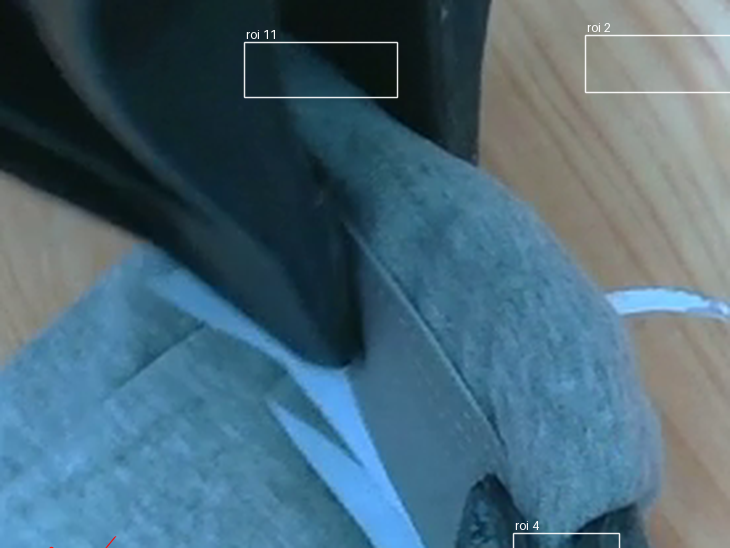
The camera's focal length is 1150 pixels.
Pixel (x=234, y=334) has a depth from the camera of 18.0 centimetres.
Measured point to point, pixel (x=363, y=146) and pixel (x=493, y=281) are 2.4 centimetres apart.
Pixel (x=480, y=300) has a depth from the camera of 14.0 centimetres.
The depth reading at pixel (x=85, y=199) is 15.1 centimetres.
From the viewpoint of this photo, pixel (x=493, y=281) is 14.0 centimetres away.
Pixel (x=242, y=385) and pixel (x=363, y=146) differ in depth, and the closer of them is pixel (x=363, y=146).
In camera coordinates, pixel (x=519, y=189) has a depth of 18.0 centimetres.
